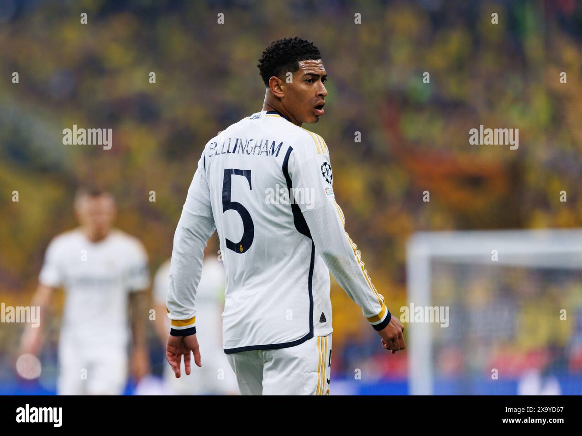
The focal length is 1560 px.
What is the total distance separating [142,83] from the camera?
91.5ft

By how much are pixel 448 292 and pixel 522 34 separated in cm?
1502

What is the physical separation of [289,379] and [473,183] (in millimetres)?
22260

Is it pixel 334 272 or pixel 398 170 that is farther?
pixel 398 170

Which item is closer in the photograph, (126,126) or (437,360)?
(437,360)

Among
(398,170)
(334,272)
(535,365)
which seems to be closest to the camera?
(334,272)

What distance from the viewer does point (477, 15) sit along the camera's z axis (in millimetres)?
29253

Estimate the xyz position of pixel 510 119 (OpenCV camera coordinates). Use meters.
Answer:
(3.98, -1.79, 28.33)

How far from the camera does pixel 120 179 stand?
2656 cm

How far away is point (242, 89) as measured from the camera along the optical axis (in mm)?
28046

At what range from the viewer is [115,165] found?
26.7 metres

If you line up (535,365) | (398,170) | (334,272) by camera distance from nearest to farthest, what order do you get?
(334,272)
(535,365)
(398,170)

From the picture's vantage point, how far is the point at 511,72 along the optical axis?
2911 centimetres

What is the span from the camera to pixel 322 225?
5.61 metres

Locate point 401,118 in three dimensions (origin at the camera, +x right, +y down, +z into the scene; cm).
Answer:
(197, -177, 2770)

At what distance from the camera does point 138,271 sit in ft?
43.1

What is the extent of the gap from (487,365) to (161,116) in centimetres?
1477

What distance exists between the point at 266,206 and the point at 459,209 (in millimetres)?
21699

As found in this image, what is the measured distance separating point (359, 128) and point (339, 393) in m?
9.37

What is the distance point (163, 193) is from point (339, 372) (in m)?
6.11

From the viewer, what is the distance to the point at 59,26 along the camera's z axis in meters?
28.9

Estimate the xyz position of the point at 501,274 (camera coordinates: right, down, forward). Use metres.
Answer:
(1.95, 0.52, 14.43)

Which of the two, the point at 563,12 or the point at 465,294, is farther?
the point at 563,12
